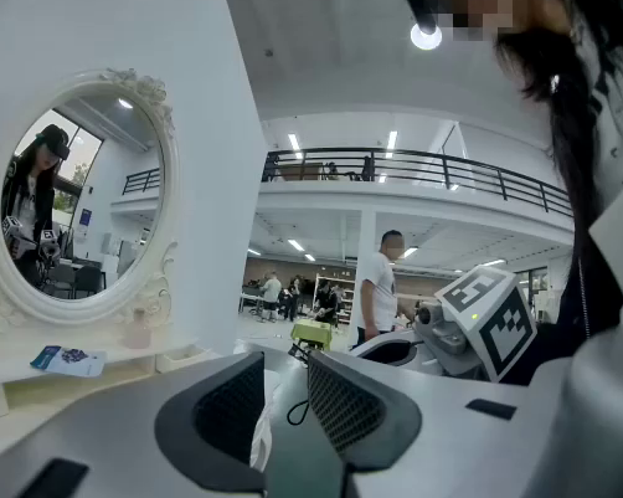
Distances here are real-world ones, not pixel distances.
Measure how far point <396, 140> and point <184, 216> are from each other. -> ~222.9 in.
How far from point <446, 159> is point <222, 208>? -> ~169.9 in.
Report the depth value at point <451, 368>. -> ~4.6 in.
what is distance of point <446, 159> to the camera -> ~128.4 in.
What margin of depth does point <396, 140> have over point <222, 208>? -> ~148.4 in.
